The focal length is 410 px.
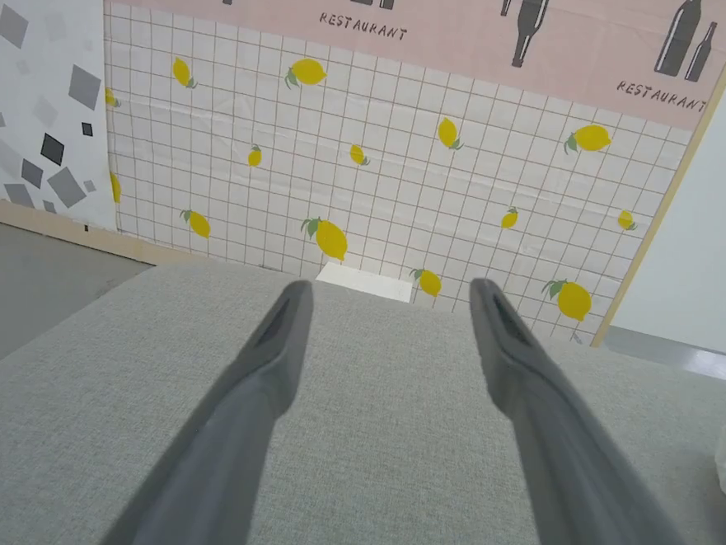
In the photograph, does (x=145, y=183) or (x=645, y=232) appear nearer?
(x=645, y=232)

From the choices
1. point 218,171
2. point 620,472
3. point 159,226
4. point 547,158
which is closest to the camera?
point 620,472

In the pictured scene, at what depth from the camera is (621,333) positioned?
114.8cm

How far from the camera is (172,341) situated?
35.0 cm

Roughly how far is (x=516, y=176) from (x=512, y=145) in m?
0.07

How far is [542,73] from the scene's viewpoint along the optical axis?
76.9 cm

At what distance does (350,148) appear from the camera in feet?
2.94

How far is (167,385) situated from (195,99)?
31.86 inches

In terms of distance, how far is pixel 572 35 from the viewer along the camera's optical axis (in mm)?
735

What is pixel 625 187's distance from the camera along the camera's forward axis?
0.82 m

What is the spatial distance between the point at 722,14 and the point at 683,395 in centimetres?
73.8

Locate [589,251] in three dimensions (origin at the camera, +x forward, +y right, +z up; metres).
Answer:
(0.891, 0.508, 0.048)

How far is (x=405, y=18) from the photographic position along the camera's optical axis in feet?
2.53

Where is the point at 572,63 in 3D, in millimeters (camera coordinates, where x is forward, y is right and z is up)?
(752, 403, 406)

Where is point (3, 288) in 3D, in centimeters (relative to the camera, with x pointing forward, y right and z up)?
(97.9, -87.7, -3.8)

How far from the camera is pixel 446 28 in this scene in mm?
766

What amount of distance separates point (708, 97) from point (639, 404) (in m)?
0.72

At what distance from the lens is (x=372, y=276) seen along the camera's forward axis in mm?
999

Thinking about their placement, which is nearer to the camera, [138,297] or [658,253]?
[138,297]

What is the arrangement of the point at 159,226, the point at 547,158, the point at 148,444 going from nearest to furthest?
the point at 148,444, the point at 547,158, the point at 159,226

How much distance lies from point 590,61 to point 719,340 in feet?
2.97

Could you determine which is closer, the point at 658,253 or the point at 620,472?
the point at 620,472

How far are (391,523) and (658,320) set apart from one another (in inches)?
47.21
